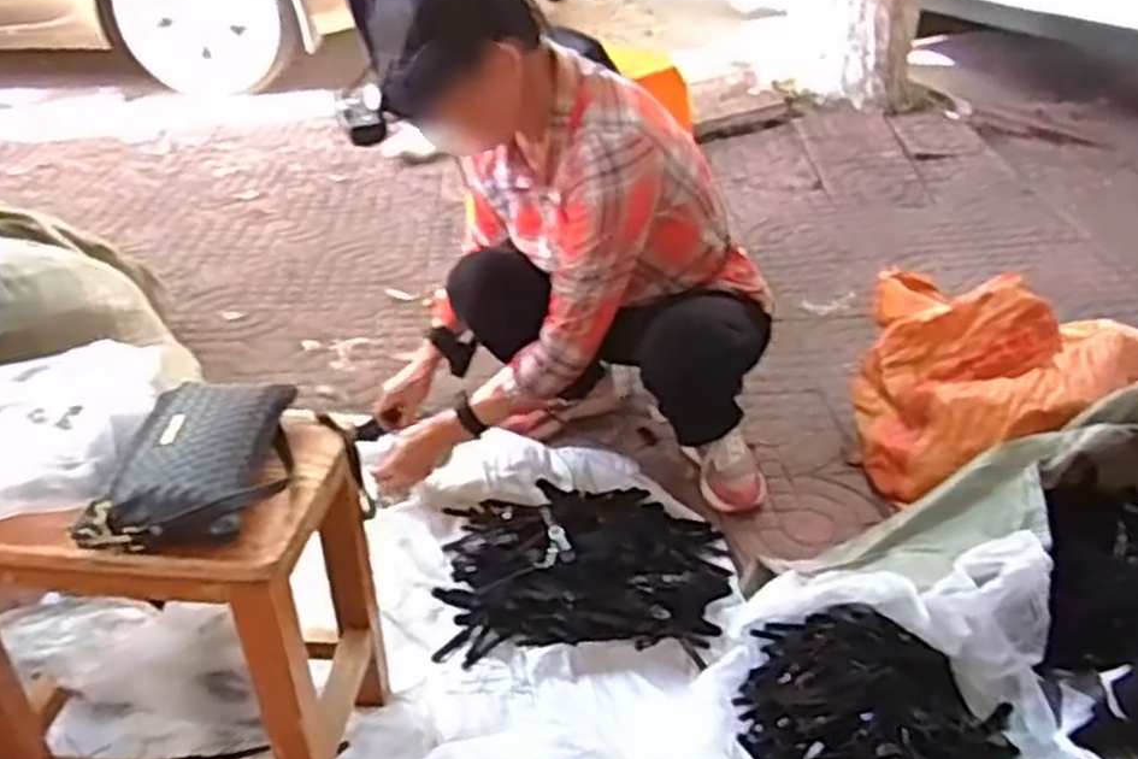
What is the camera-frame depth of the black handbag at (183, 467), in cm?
78.3
